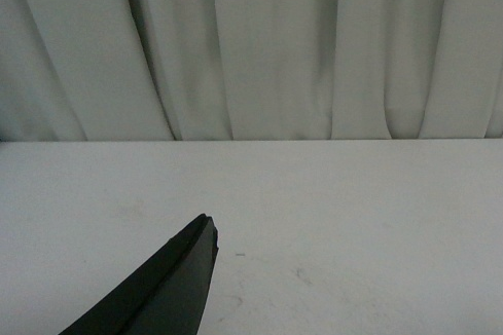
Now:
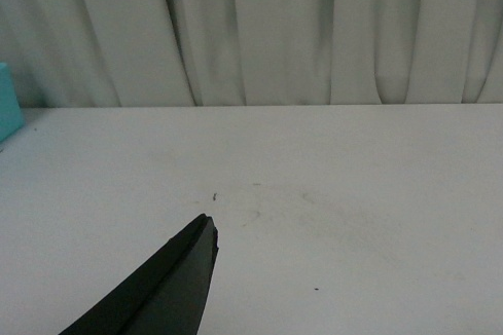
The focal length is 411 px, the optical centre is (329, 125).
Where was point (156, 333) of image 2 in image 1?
on the gripper
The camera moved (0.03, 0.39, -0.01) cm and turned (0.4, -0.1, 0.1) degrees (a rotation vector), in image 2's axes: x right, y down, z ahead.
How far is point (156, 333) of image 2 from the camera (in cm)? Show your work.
Match in image 1: it moves with the camera, so can't triangulate
Depth by eye ≈ 7.3 cm
